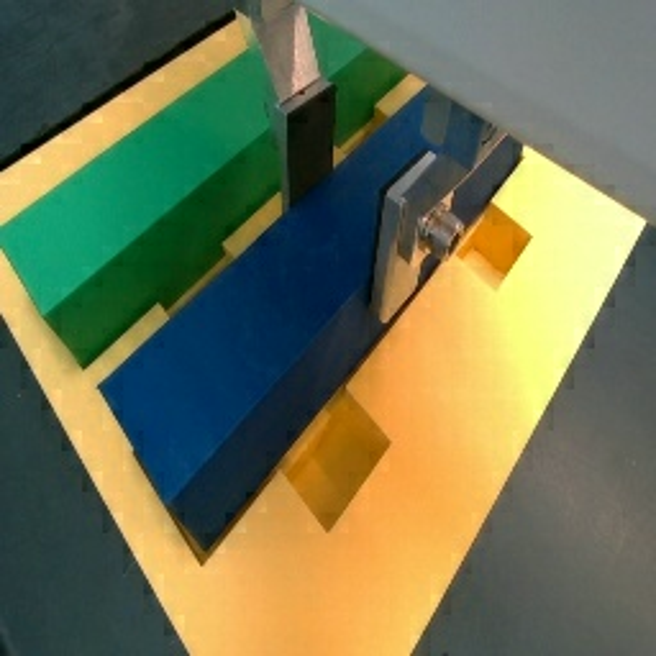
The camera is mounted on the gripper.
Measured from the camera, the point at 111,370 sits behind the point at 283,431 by 0.9 inches.
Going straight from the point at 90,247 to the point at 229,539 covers 3.5 inches.
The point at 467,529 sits 5.1 inches from the camera.
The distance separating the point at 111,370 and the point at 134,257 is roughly 1.3 inches.
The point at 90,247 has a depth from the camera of 5.5 inches.
